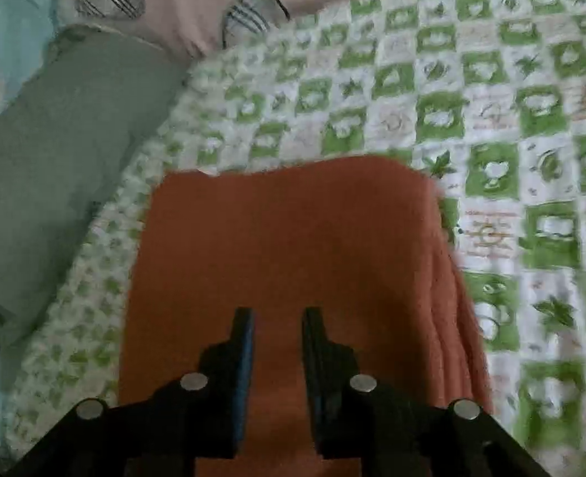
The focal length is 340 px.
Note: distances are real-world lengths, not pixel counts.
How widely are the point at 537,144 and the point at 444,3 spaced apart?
0.198 metres

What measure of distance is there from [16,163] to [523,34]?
2.106 ft

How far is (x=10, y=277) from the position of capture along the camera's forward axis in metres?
0.369

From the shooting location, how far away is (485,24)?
9.29 inches

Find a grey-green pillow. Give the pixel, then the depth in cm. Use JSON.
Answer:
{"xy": [45, 174], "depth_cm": 39.7}

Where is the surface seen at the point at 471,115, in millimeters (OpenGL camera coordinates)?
(132, 89, -216)

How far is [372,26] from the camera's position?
0.309 meters

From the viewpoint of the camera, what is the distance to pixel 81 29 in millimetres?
483

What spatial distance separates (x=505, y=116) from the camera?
0.201m

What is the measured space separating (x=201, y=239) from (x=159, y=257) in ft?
0.127

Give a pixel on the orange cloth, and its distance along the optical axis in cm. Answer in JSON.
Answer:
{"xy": [290, 229], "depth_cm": 20.1}

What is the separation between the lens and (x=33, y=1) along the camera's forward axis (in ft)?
1.345

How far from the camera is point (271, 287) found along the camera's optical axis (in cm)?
18.9

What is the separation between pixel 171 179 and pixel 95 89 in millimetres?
322

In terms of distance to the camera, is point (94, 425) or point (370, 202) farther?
point (370, 202)

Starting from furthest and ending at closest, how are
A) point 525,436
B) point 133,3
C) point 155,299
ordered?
1. point 133,3
2. point 155,299
3. point 525,436

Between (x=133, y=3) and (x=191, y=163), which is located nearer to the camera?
(x=191, y=163)

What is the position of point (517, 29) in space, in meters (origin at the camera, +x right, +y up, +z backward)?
(0.206, 0.184, -0.214)

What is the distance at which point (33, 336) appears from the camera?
15.73 inches
